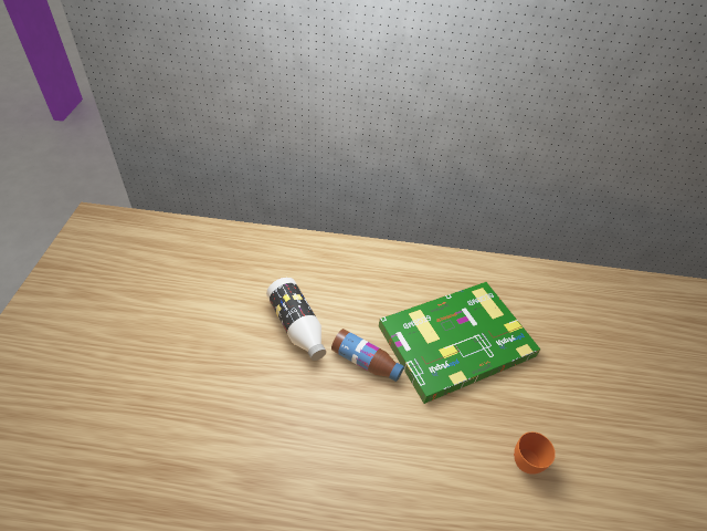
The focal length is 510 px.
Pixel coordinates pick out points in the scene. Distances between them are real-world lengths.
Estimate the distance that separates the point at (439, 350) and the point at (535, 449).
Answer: roughly 8.7 in
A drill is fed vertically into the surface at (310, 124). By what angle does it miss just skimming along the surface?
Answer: roughly 0 degrees
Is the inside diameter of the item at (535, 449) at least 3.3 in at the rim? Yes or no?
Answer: no
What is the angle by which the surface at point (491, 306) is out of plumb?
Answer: roughly 90 degrees
